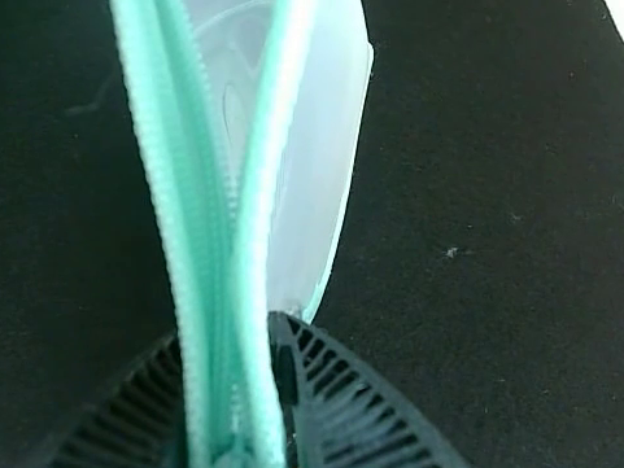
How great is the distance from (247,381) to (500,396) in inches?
8.07

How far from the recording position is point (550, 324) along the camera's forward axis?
0.961 feet

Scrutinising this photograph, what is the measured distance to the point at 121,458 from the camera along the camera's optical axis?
86 mm

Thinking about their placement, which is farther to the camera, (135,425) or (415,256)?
(415,256)

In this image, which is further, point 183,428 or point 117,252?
point 117,252

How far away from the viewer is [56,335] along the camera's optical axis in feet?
0.825

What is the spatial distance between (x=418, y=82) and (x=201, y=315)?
23.8 cm

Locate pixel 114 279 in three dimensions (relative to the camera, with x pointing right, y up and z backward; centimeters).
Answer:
(-8.9, -2.0, -26.0)

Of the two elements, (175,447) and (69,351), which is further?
(69,351)

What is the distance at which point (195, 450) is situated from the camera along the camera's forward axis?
10.2 centimetres

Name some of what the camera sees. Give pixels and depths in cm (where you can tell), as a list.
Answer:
- pouch (251, 121)
- black worktop (510, 249): 29.9 cm

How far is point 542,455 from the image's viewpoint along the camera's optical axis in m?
0.277

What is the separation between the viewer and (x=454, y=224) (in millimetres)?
297

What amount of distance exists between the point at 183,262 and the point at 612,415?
0.837ft

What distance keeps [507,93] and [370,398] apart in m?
0.263

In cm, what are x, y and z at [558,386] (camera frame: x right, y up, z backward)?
(11.5, -7.1, -28.6)

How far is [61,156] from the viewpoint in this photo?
0.266m

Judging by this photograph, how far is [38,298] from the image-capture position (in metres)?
0.253
